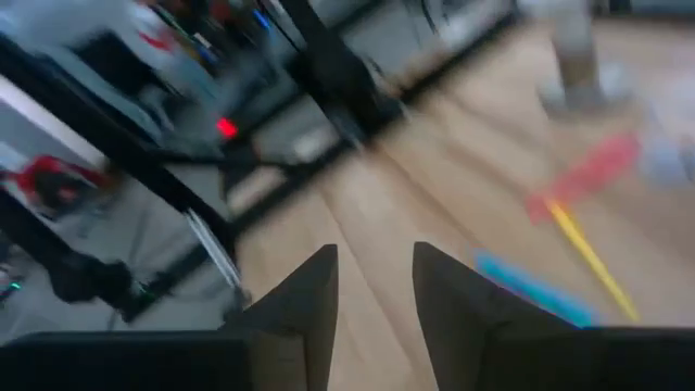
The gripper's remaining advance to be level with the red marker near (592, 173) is 275 millimetres.
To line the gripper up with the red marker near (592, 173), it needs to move 263 millimetres to the right.
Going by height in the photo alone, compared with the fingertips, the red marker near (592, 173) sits higher.
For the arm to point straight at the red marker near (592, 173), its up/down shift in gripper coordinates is 54 millimetres down.
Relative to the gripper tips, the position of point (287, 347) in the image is lower.
